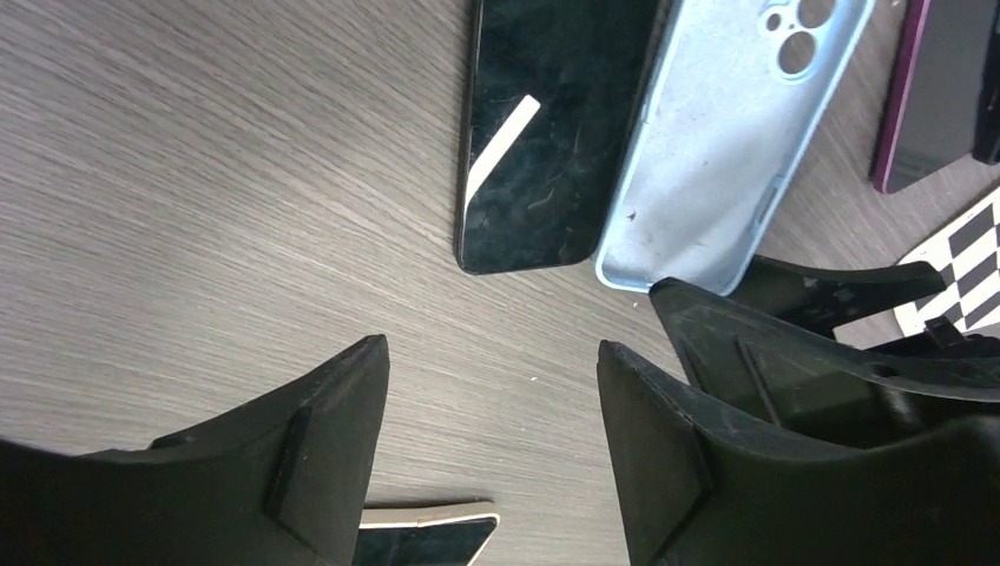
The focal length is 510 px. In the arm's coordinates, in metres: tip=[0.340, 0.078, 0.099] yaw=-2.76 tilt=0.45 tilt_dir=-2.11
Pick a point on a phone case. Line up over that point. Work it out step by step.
Phone case: pixel (737, 97)
Going straight down, the gripper lands at: (419, 221)
Offset right in the picture ≈ 0.133 m
Offset up in the picture ≈ 0.045 m
Picture right, in the arm's axes = (cos(yaw), sin(yaw)) = (cos(-2.76), sin(-2.76)) = (-0.928, -0.372)
Picture up, in the arm's axes = (-sin(yaw), cos(yaw)) = (0.372, -0.928)
Move = offset right × picture right + offset up × picture up = 0.133 × (-0.928, -0.372) + 0.045 × (0.372, -0.928) = (-0.107, -0.091) m
Goal = tip + move = (0.340, 0.078) + (-0.107, -0.091) = (0.233, -0.013) m
Length of the move = √((-0.107)² + (-0.091)²) = 0.140 m
Already lined up (within 0.02 m)? 0.140 ≥ 0.02, so no
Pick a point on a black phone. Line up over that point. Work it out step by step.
Black phone: pixel (557, 59)
Going straight down, the gripper lands at: (419, 221)
Offset right in the picture ≈ 0.054 m
Offset up in the picture ≈ 0.062 m
Picture right, in the arm's axes = (cos(yaw), sin(yaw)) = (cos(-2.76), sin(-2.76)) = (-0.928, -0.372)
Picture up, in the arm's axes = (-sin(yaw), cos(yaw)) = (0.372, -0.928)
Move = offset right × picture right + offset up × picture up = 0.054 × (-0.928, -0.372) + 0.062 × (0.372, -0.928) = (-0.027, -0.078) m
Goal = tip + move = (0.340, 0.078) + (-0.027, -0.078) = (0.313, 0.000) m
Length of the move = √((-0.027)² + (-0.078)²) = 0.083 m
Already lined up (within 0.02 m)? 0.083 ≥ 0.02, so no
